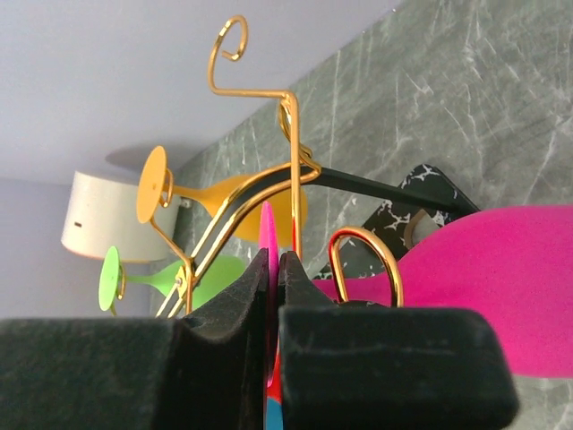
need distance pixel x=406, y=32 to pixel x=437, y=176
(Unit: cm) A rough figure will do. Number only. 22
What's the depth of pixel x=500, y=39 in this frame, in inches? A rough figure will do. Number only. 15
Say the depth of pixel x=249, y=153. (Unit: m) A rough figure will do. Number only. 0.72
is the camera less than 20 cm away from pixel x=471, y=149 no
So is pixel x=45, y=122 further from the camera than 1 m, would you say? no
